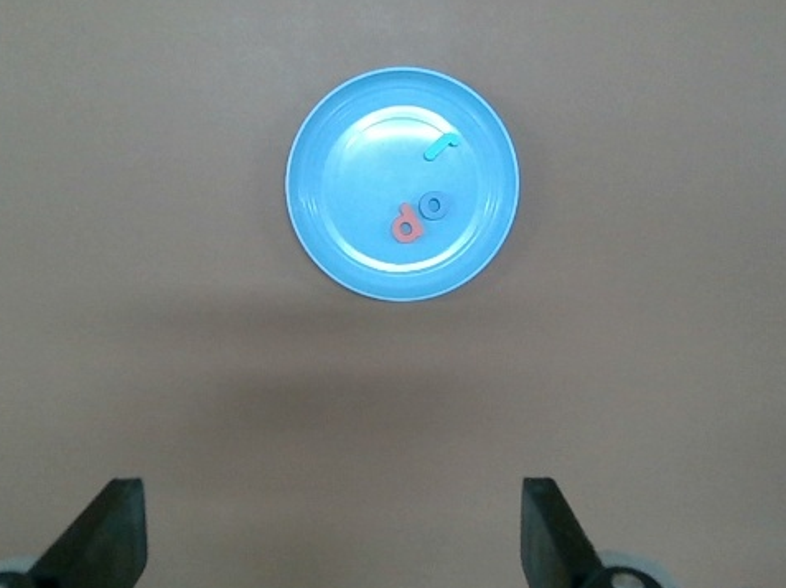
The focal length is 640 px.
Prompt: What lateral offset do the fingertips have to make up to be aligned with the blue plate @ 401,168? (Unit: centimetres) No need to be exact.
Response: right: 3 centimetres

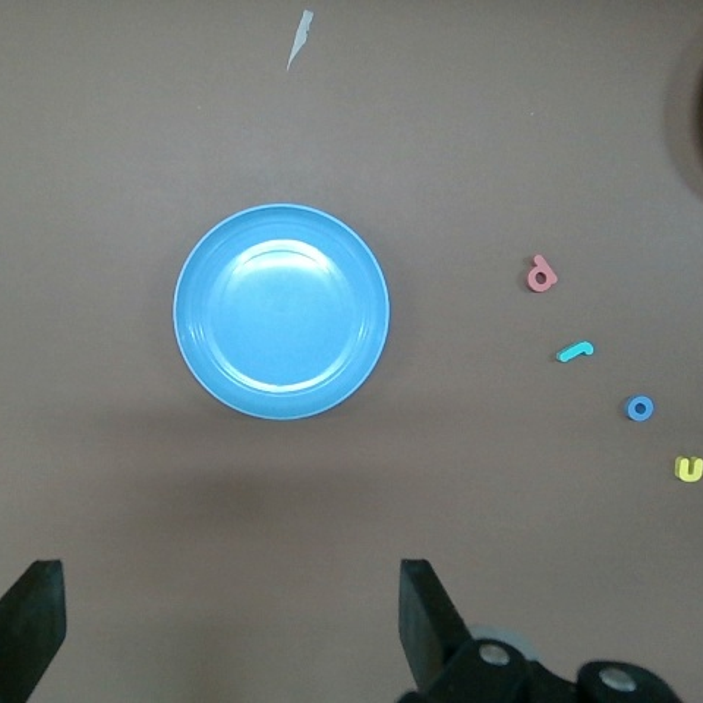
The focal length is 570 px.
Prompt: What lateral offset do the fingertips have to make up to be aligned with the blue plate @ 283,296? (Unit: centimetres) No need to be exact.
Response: right: 2 centimetres

